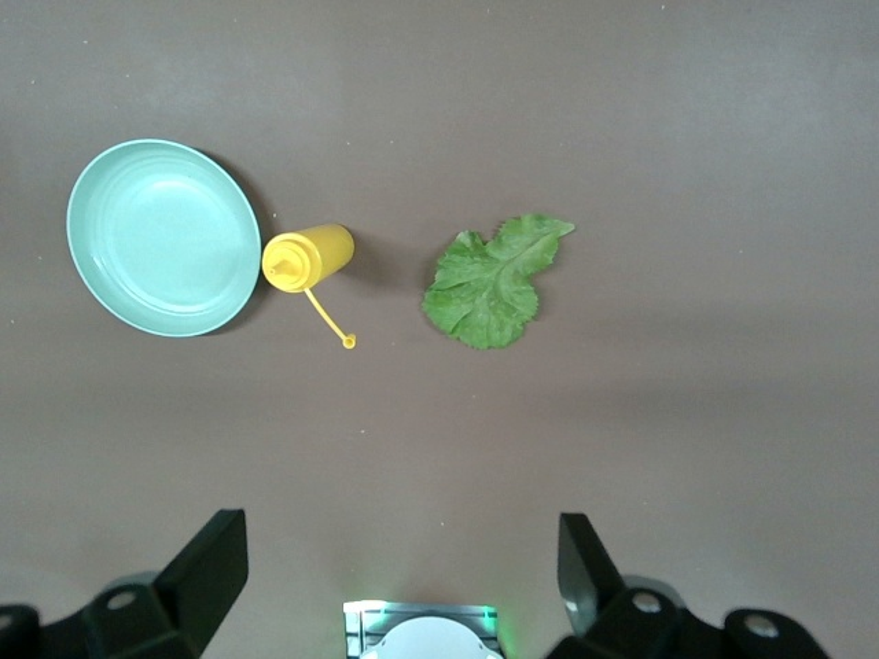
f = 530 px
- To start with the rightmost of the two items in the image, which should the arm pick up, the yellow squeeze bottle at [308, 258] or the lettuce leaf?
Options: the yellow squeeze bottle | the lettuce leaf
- the lettuce leaf
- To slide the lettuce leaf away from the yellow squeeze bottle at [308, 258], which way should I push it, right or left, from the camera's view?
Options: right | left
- right
